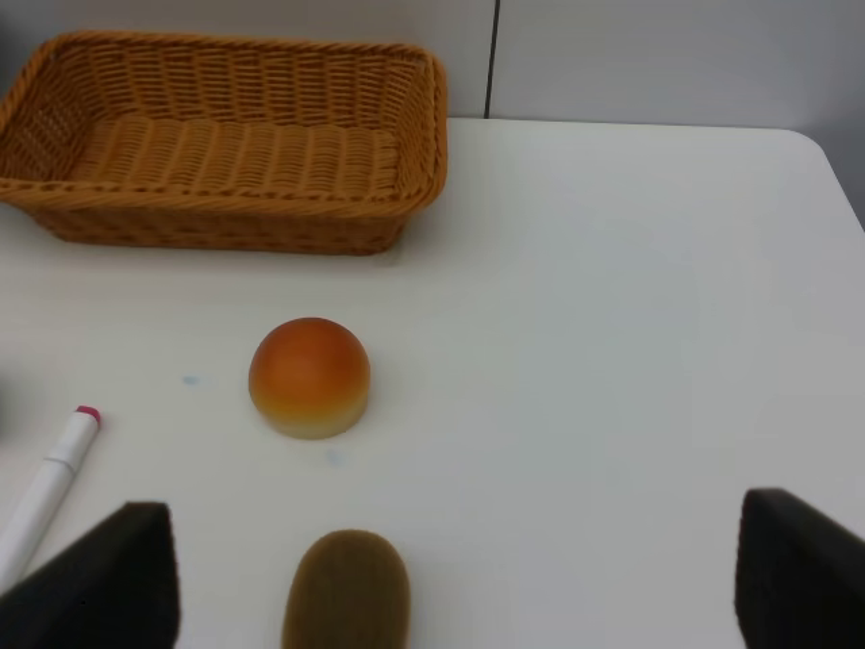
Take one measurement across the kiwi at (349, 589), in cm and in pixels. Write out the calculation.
Physical size ≈ 5.1 cm
Opposite edges: (289, 589), (410, 589)
Size in pixels = 410 − 289 = 121 px
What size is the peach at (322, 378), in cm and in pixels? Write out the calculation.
Physical size ≈ 6.5 cm
Opposite edges: (249, 378), (371, 378)
Size in pixels = 371 − 249 = 122 px
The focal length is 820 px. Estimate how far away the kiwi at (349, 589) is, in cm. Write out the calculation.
Depth = focal length × physical size ÷ size in pixels = 820 × 5.1 ÷ 121 = 34.6 cm
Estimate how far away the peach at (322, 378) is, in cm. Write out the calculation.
Depth = focal length × physical size ÷ size in pixels = 820 × 6.5 ÷ 122 = 43.7 cm
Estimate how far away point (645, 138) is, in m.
0.652
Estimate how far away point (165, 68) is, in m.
0.611
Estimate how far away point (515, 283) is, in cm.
53.9
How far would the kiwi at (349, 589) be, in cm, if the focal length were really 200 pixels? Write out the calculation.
Depth = focal length × physical size ÷ size in pixels = 200 × 5.1 ÷ 121 = 8.4 cm
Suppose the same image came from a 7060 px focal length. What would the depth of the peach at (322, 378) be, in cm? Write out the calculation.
Depth = focal length × physical size ÷ size in pixels = 7060 × 6.5 ÷ 122 = 376.1 cm
